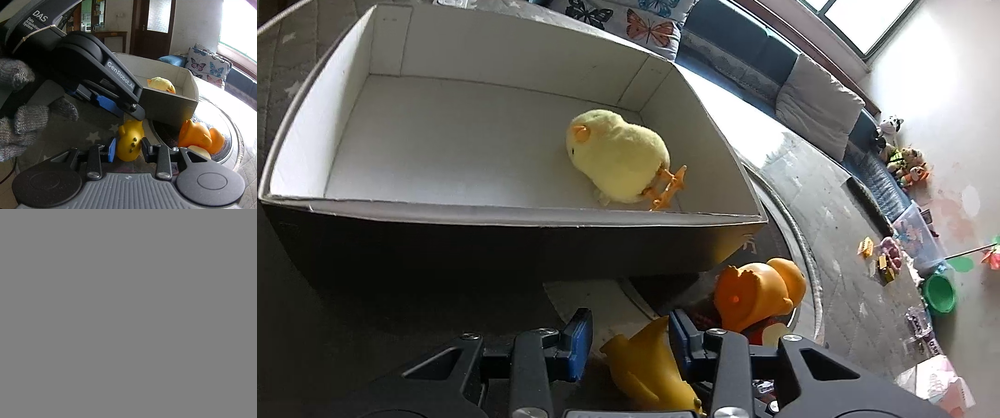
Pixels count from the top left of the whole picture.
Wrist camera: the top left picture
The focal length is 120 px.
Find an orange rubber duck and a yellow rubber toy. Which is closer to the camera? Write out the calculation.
Orange rubber duck: pixel (197, 136), depth ≈ 16.5 cm
Yellow rubber toy: pixel (130, 141), depth ≈ 13.1 cm
Comparison: 13.1 < 16.5
Answer: yellow rubber toy
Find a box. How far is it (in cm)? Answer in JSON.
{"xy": [168, 106], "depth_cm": 20.5}
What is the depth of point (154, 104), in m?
0.21
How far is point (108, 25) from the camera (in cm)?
218.4
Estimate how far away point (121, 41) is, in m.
2.23
